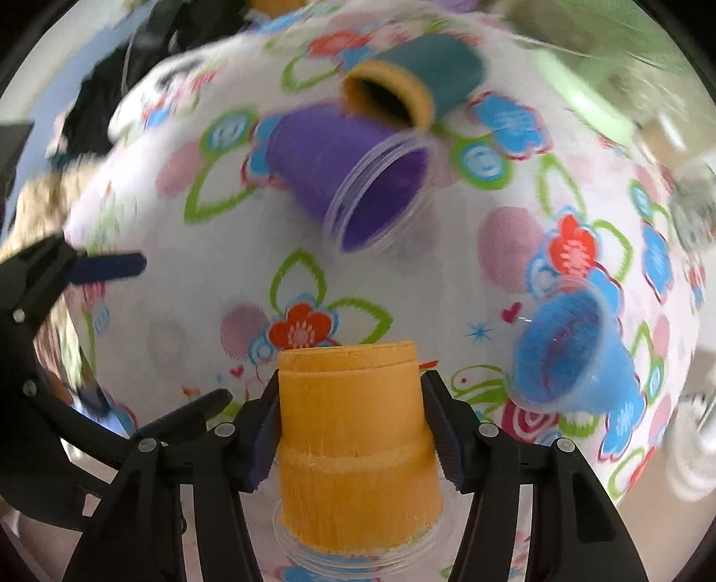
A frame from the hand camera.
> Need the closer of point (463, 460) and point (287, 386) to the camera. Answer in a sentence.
Point (463, 460) is in front.
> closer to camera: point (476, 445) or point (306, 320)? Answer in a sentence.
That would be point (476, 445).
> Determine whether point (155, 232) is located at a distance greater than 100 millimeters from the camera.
Yep
